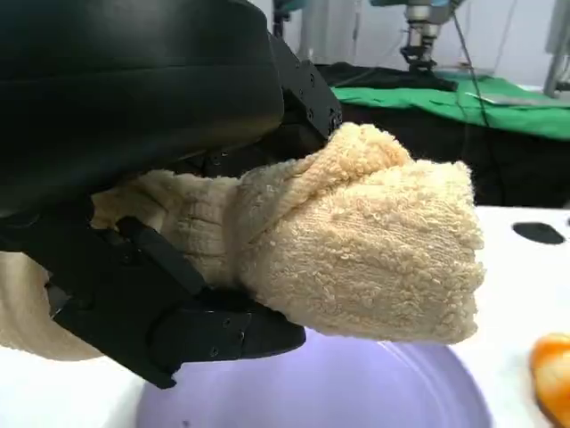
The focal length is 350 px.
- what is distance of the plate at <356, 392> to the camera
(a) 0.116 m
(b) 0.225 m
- (b) 0.225 m
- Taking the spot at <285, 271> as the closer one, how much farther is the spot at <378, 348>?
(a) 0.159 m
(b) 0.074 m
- (a) 0.159 m
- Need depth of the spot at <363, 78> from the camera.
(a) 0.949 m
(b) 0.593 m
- (a) 0.949 m
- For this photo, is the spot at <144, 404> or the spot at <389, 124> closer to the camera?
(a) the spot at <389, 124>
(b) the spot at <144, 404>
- (b) the spot at <144, 404>
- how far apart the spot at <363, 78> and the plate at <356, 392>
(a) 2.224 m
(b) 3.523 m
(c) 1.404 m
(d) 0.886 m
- (d) 0.886 m
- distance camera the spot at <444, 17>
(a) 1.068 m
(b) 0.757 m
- (a) 1.068 m
